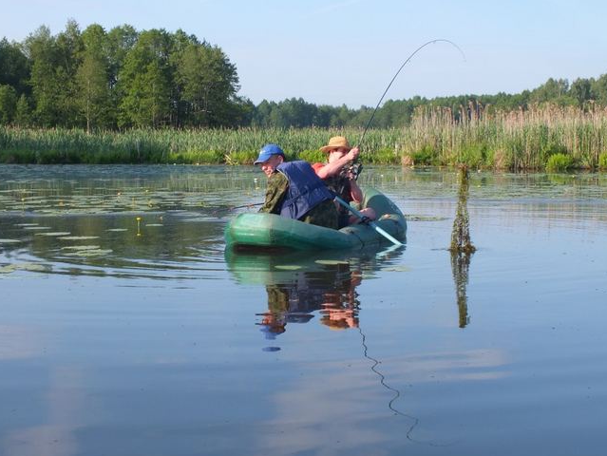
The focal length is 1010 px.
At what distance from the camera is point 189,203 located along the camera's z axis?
16.3 meters

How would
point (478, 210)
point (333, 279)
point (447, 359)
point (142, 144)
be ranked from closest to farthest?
1. point (447, 359)
2. point (333, 279)
3. point (478, 210)
4. point (142, 144)

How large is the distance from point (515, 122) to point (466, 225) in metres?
19.0

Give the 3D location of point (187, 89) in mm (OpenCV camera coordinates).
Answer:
(-8372, -9984, 72906)

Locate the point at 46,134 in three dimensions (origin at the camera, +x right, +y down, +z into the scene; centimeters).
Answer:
(-951, -346, 3730)

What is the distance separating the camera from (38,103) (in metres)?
71.0

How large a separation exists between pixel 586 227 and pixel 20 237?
6.61 m

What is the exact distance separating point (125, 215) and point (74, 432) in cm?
1041

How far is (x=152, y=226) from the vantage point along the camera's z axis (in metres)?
12.4

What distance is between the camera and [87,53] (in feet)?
249

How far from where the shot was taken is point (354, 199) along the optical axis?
10882mm

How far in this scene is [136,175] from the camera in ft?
90.3

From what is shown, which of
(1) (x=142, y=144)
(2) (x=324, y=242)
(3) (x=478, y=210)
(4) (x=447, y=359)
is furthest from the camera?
(1) (x=142, y=144)

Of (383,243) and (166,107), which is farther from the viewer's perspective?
(166,107)

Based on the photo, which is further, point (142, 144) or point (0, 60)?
point (0, 60)

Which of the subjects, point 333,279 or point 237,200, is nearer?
point 333,279

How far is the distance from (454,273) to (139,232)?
4458 mm

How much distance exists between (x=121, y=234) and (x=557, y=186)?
11.2 m

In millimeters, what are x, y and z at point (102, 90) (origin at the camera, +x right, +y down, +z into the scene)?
(-14386, -9805, 72091)

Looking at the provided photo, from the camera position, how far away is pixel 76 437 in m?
3.81

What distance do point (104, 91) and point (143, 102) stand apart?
401 cm

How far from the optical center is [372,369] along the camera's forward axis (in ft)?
16.0

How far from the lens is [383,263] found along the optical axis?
9.10 metres
